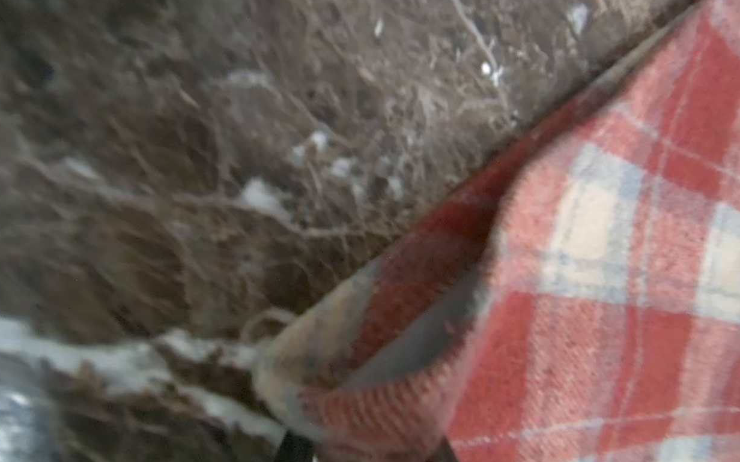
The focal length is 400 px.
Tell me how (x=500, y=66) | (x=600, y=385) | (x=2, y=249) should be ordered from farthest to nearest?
(x=600, y=385) > (x=500, y=66) > (x=2, y=249)

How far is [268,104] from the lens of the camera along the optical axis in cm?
8.3

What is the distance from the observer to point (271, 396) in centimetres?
9.2

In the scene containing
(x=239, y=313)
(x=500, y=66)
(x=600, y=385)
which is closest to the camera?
(x=239, y=313)

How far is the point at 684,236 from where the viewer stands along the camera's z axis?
0.515 feet

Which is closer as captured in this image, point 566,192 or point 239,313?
point 239,313

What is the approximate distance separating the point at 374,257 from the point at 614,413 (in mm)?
117

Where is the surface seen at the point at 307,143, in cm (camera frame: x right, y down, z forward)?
(-1.4, -1.8, 8.8)

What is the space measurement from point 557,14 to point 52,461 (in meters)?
0.156

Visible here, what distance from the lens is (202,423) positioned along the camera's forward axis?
0.088 metres

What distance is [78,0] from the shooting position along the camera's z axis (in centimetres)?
6.6

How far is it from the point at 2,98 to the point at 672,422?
9.26 inches

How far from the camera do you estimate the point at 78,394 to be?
2.99 inches

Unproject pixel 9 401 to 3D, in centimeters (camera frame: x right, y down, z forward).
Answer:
(-6.4, 2.8, 7.1)

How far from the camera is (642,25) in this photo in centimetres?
13.3

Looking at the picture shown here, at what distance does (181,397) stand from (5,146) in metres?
0.054

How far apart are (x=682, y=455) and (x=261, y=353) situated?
19.5cm

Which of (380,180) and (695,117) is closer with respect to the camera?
(380,180)

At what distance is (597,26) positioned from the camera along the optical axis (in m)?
0.124

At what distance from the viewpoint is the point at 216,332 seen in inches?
3.38

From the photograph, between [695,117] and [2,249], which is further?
[695,117]

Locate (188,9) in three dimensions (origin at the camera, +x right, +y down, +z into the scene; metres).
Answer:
(-0.034, -0.039, 0.074)
